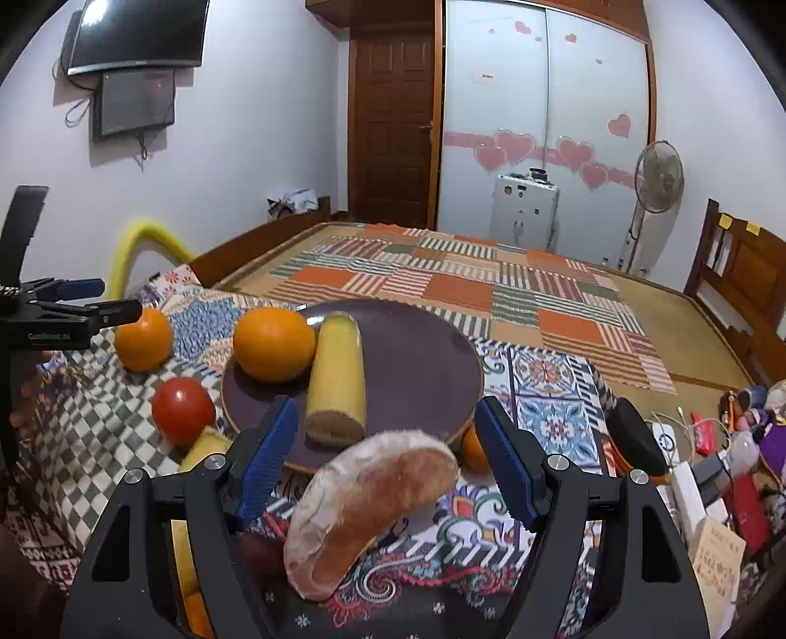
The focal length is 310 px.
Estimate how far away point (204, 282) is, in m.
0.751
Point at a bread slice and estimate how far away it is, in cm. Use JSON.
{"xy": [369, 507], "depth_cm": 11.6}
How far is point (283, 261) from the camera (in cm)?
95.5
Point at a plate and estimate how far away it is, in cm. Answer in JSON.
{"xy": [418, 364], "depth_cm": 23.7}
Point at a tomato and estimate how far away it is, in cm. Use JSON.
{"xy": [183, 404], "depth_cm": 15.7}
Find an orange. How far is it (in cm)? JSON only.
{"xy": [274, 344], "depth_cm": 19.4}
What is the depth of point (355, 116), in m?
2.272
